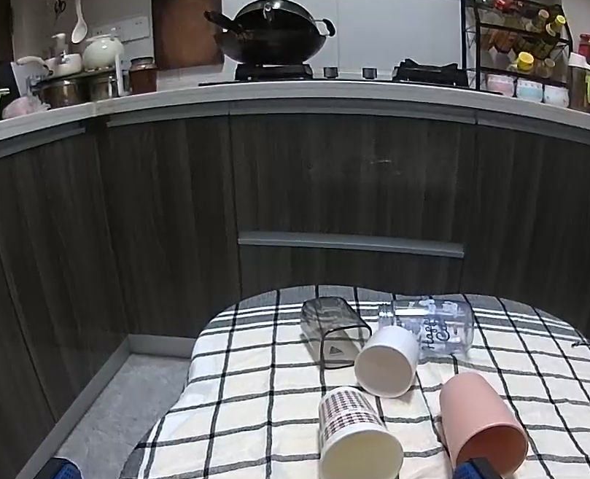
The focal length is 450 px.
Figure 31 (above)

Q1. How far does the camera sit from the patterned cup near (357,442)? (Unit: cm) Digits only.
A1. 33.2

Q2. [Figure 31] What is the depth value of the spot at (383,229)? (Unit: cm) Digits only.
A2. 112.6

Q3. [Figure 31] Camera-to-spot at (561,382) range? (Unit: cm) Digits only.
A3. 49.1

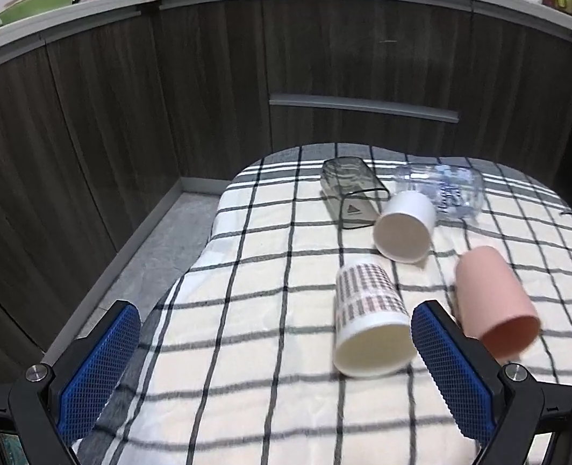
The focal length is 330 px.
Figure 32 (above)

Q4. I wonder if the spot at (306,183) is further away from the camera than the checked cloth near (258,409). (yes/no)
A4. Yes

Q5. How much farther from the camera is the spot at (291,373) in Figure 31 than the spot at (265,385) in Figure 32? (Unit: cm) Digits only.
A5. 26.0

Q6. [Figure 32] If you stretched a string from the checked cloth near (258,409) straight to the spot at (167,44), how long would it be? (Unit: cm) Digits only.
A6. 106.7

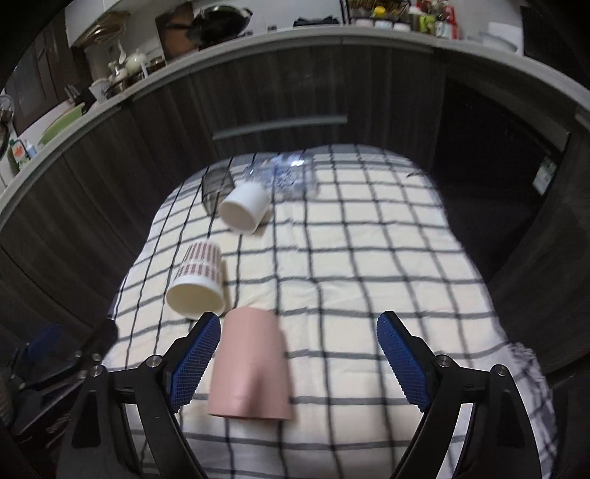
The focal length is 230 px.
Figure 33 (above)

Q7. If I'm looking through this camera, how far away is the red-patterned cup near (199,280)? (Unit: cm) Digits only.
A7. 23.2

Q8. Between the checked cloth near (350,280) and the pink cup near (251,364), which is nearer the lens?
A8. pink cup

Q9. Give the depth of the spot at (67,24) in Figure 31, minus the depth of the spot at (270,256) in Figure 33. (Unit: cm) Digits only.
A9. 115.8

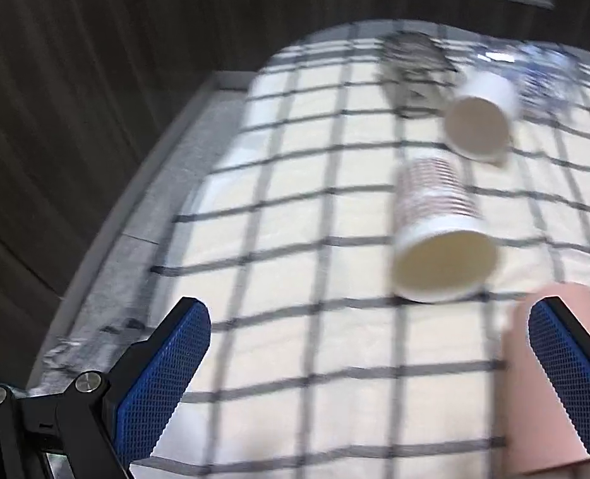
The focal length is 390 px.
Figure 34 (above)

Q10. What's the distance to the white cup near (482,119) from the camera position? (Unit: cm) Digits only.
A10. 28.8

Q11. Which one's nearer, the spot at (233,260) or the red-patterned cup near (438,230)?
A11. red-patterned cup near (438,230)

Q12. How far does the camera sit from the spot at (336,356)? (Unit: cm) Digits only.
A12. 24.5

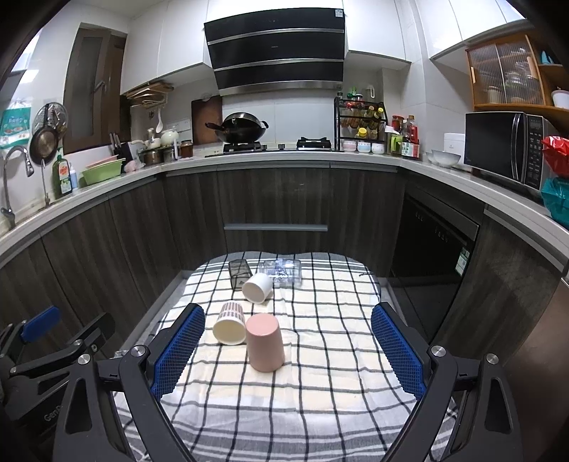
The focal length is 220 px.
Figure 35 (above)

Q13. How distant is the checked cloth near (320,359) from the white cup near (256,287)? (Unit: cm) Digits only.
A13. 24.0

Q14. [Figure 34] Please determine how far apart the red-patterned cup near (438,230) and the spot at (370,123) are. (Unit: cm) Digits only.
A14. 19.2

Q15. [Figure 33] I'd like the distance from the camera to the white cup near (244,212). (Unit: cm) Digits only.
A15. 32.0

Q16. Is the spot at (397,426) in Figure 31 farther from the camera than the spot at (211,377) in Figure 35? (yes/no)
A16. Yes

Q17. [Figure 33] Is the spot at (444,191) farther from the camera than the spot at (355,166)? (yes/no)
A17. Yes

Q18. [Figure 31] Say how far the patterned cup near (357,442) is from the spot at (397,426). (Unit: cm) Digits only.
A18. 11.9

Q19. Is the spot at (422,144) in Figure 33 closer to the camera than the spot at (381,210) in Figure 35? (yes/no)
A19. Yes

